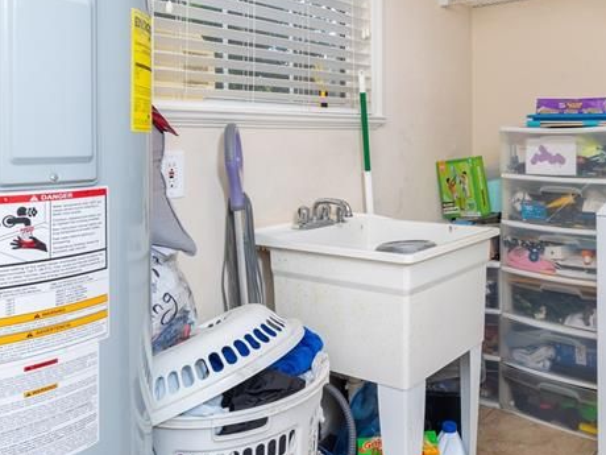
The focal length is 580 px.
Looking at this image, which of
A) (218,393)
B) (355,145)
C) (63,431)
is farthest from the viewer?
(355,145)

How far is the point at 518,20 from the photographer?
2.54 metres

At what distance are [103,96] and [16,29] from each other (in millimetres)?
138

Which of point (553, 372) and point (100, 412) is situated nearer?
point (100, 412)

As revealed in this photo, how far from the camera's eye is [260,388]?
130 centimetres

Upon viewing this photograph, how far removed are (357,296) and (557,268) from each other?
3.34ft

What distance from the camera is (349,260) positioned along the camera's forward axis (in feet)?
5.11

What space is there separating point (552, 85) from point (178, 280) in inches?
75.5

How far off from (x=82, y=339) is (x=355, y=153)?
1387 millimetres

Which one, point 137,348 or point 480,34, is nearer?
point 137,348

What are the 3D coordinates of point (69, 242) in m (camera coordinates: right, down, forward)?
(-0.30, 0.01, 0.88)

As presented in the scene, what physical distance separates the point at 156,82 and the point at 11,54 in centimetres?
78

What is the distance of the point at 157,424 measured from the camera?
4.06 feet

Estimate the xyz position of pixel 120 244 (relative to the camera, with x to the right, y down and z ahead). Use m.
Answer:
(-0.25, 0.02, 0.95)

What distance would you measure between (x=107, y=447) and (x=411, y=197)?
169cm

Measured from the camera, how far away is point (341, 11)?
2053 mm

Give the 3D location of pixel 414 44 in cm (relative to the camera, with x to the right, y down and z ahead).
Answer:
(48, -79, 236)

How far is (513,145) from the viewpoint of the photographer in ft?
7.44

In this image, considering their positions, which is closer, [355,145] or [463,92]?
[355,145]

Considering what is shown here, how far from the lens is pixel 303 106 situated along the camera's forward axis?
194cm

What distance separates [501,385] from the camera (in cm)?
242

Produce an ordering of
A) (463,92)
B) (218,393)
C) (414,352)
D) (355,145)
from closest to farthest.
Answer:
(218,393) → (414,352) → (355,145) → (463,92)

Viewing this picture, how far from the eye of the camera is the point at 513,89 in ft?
8.56
